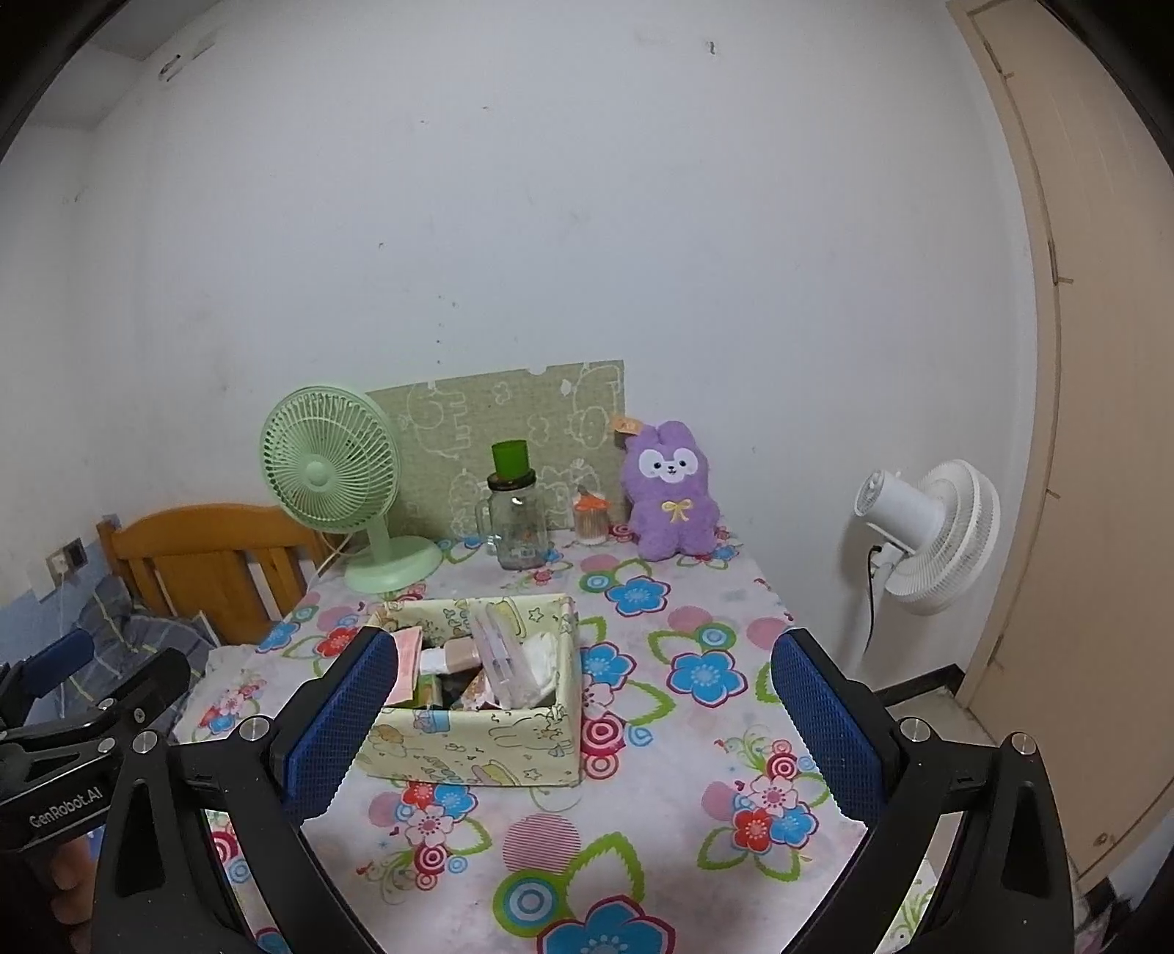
To shift a digital zoom from framing the purple plush rabbit to framing the white floor fan near (939, 528), which horizontal direction must the view pan in the image, right or left? Right
To blur out the pink packet near (409, 641) for privacy, which half of the image can stay sharp, right or left? Right
Which way should a wrist camera swing, left or right, to re-center its view from the green desk fan near (328, 445) to the white floor fan near (939, 528)? Right
A scanner reads this picture one horizontal line at a time, beginning with the bottom line. Which of the pink packet near (409, 641) or the purple plush rabbit does it reach first? The pink packet
If the green desk fan near (328, 445) were moved to the other side of the purple plush rabbit, which way would it travel in the picture, left or right? Right
